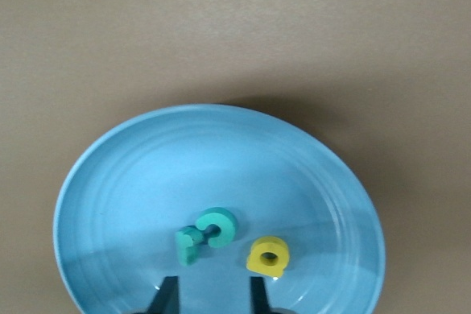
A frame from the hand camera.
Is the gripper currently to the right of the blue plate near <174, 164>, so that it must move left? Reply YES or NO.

YES

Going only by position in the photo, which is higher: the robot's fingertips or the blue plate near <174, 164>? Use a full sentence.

The blue plate near <174, 164> is higher in the photo.

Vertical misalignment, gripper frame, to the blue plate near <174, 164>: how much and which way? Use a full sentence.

Relative to where the jaws point in the wrist view, the blue plate near <174, 164> is 0.067 m up.

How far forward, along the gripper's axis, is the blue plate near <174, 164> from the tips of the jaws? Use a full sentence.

Projected onto the approach axis, the distance from the fingertips to the blue plate near <174, 164> comes to 0.025 m.

